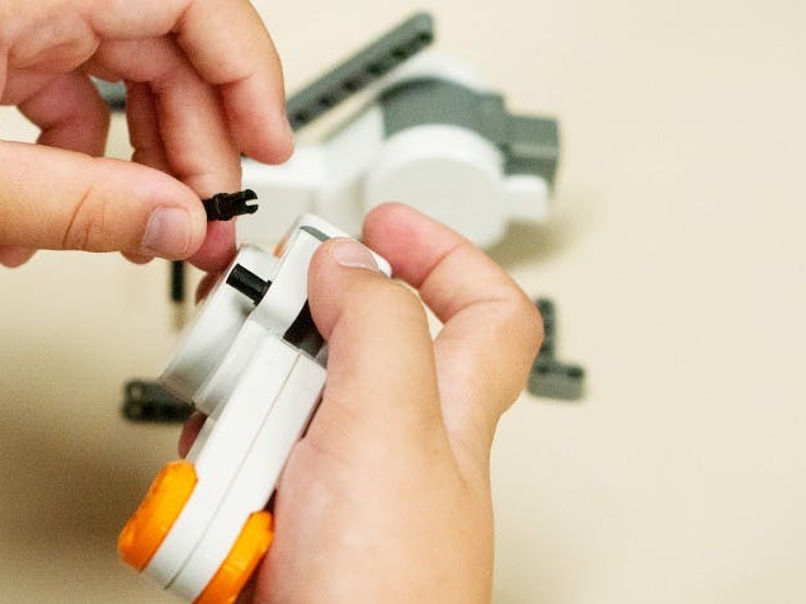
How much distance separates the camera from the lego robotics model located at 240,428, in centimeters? 30.1
